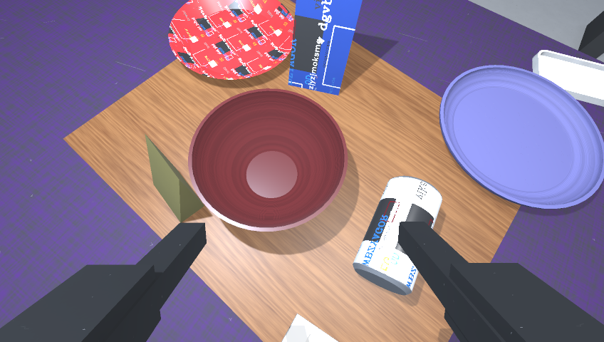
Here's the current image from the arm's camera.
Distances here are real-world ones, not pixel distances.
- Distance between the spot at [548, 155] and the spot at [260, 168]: 42.3 cm
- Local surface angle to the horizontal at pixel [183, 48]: 38 deg
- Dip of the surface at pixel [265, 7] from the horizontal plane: 38 deg
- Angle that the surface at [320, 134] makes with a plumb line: 36 deg
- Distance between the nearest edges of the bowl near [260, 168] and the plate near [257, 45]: 7.2 cm
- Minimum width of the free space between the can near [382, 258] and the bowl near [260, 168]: 5.7 cm
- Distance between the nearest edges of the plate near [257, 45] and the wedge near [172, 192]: 14.1 cm
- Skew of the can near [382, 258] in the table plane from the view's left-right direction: 62 deg
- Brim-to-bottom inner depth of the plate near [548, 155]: 1.9 cm
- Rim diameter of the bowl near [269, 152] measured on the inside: 17.2 cm
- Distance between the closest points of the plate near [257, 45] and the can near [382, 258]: 23.8 cm
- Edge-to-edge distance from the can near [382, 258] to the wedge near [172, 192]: 19.5 cm
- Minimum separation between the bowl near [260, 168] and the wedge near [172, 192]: 0.6 cm
